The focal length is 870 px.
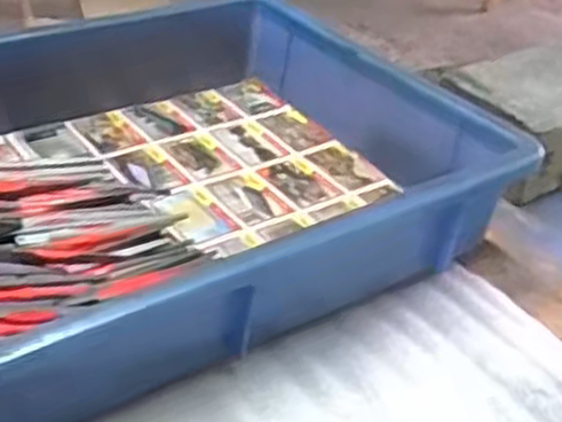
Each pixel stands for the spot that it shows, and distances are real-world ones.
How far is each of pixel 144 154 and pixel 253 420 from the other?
0.246 m

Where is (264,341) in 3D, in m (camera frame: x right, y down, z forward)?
(-0.009, 0.069, 0.465)

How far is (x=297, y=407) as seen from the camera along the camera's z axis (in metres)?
0.434

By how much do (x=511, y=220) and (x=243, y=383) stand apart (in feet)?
0.810

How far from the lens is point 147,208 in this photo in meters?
0.519

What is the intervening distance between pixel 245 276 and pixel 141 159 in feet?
0.741

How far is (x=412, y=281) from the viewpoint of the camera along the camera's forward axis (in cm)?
52.8

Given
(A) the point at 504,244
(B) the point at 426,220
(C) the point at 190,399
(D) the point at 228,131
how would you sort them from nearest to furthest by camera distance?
(C) the point at 190,399, (B) the point at 426,220, (A) the point at 504,244, (D) the point at 228,131

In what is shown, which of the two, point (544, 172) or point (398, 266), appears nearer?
point (398, 266)

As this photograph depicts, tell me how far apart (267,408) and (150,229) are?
0.126 meters

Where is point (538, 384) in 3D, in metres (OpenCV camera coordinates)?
(0.136, 0.092, 0.472)

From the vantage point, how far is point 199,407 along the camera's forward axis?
1.395 ft

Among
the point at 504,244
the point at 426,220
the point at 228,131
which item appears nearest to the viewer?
the point at 426,220

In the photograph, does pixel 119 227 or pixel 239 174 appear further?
pixel 239 174

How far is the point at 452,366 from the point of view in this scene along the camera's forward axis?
1.559ft

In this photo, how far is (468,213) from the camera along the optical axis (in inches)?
19.99

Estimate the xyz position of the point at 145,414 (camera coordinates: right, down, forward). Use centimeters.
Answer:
(-6.6, 9.9, 41.8)

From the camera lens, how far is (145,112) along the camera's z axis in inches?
25.82

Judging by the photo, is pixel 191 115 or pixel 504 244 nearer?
pixel 504 244

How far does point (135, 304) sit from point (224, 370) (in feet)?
0.322

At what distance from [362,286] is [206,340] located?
0.372 feet

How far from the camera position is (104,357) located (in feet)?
1.230

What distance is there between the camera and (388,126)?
0.636m
